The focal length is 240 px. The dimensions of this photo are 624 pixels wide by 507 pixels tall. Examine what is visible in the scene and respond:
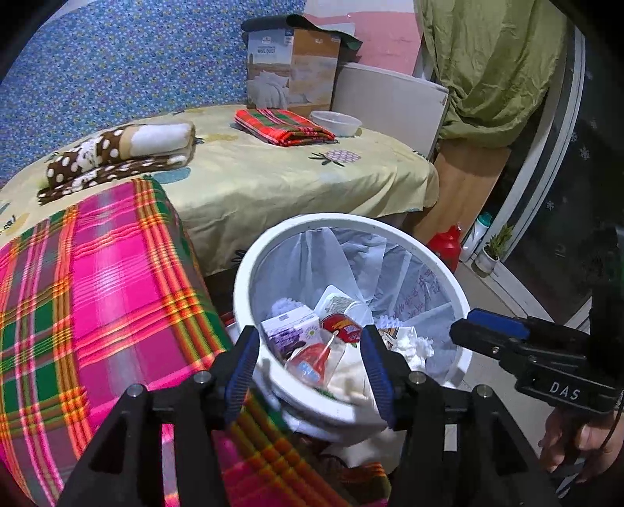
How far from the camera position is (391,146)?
2.865ft

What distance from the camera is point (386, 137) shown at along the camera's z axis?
947mm

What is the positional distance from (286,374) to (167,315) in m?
0.106

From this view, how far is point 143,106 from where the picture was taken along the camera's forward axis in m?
0.784

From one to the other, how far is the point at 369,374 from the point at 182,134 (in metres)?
0.635

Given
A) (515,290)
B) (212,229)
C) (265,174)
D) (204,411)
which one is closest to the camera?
(204,411)

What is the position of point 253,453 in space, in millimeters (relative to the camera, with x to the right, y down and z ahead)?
(-34, 113, 113)

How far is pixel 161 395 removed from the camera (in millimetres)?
67

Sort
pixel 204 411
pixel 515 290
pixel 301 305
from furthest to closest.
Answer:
pixel 515 290, pixel 301 305, pixel 204 411

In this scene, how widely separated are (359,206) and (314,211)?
17.2 cm

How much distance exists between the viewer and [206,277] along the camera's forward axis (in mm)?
522

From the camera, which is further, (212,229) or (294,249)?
(212,229)

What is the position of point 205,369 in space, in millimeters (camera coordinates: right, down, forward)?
(-72, 70, 147)

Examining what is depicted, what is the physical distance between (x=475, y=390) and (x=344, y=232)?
259mm

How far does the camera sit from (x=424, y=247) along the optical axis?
28.1cm

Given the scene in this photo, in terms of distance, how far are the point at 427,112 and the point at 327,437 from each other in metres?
1.082

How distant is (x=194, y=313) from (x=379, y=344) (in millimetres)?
144

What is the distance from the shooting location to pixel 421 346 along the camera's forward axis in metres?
0.210

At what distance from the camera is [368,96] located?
927mm

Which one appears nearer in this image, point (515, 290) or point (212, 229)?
point (212, 229)

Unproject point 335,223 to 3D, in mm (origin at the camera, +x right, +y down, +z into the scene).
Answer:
(33, -57, 295)

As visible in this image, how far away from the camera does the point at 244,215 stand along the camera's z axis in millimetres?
484

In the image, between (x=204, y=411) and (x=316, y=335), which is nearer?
(x=204, y=411)
